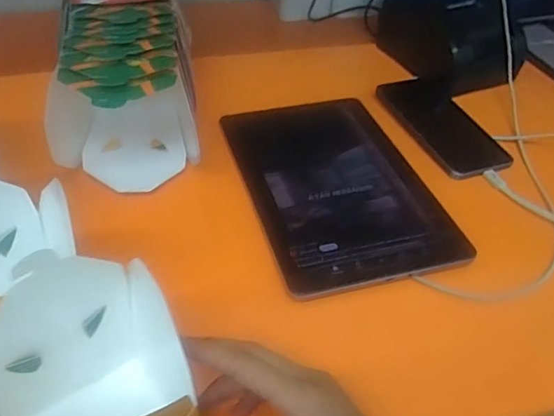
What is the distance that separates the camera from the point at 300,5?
2.343 ft

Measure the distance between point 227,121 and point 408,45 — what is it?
0.262 metres

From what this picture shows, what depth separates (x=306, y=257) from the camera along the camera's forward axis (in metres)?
0.417

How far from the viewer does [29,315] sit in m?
0.276

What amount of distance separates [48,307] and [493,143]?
464 mm

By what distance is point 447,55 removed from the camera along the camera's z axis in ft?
1.956

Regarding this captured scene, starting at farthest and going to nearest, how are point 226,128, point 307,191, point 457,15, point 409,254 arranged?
1. point 457,15
2. point 226,128
3. point 307,191
4. point 409,254

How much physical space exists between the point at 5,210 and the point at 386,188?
322 millimetres

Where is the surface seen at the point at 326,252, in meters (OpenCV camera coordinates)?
(0.041, 0.037, 0.422)

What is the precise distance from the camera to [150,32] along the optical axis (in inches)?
17.79

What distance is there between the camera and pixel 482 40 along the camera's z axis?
0.606m

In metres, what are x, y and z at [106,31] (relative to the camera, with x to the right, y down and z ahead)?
(-0.148, -0.153, 0.442)

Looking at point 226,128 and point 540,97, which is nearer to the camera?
point 226,128

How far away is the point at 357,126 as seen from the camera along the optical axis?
552mm

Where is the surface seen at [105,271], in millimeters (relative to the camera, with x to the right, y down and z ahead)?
(-104, 39, 303)

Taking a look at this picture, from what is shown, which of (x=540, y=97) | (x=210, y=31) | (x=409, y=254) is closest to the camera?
(x=409, y=254)

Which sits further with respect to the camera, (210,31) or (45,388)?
(210,31)

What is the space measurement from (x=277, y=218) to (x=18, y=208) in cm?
20.5

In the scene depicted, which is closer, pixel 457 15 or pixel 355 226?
pixel 355 226

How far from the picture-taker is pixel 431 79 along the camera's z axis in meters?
0.628

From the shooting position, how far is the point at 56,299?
0.937 feet

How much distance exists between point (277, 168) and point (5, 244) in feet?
0.813

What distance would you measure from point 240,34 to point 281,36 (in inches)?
2.55
